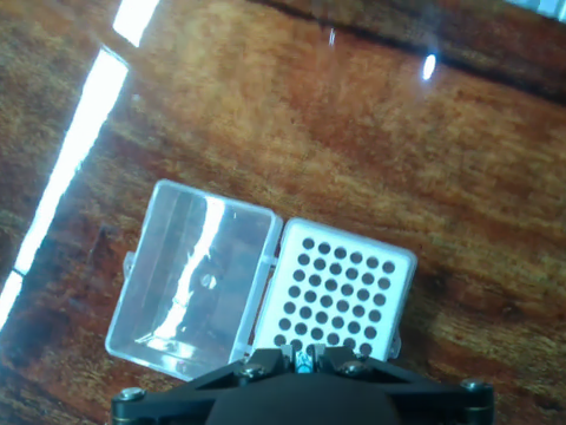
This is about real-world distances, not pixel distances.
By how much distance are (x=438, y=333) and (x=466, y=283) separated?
4.1 centimetres

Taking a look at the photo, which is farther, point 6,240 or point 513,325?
point 6,240

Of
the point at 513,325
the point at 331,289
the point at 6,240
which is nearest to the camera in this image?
the point at 331,289

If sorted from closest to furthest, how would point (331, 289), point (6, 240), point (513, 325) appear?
point (331, 289) → point (513, 325) → point (6, 240)

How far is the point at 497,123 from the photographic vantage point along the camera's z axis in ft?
1.26

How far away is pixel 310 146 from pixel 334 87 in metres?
0.05

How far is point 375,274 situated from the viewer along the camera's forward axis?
329mm

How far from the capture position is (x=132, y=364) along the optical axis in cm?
39.5

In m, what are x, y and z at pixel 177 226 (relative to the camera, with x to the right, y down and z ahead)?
(-0.077, 0.010, 0.396)

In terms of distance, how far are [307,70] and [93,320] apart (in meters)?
0.24

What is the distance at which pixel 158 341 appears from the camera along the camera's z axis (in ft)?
1.28

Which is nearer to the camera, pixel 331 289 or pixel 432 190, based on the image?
pixel 331 289

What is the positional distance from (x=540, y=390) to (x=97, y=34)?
416mm

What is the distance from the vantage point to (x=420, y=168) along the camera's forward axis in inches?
15.22

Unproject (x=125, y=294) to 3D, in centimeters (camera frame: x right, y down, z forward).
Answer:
(-11.1, 5.8, 38.4)

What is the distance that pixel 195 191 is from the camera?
1.189 ft

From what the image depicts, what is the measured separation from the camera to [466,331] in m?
0.38

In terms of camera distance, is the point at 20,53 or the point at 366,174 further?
the point at 20,53

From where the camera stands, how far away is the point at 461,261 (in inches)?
14.96

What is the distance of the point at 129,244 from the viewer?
40.2cm

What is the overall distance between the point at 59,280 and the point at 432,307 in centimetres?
27.2

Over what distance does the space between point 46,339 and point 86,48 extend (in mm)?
217

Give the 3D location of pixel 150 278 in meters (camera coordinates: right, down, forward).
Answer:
(-0.095, 0.047, 0.391)
